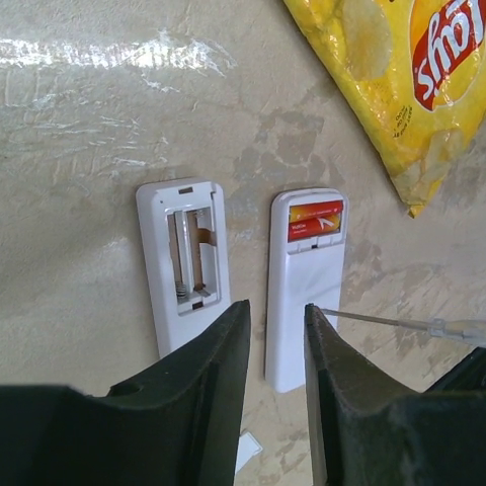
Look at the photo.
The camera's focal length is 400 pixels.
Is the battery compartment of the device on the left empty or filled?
The left device's battery compartment is empty.
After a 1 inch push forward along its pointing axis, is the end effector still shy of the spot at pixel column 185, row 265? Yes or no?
Yes.
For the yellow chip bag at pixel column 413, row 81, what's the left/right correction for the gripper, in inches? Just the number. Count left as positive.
-3.3
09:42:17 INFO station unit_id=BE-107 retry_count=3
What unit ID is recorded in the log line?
The unit ID recorded is BE-107.
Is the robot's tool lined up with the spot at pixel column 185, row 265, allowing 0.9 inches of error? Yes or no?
No.
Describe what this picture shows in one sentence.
A dark gripper is positioned over two white remote-like devices with their backs facing up, with a yellow Lay's bag nearby on a shiny, worn beige surface.
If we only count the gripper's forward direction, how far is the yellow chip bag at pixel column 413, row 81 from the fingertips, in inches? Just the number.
6.7
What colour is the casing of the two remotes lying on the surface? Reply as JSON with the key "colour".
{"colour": "white"}
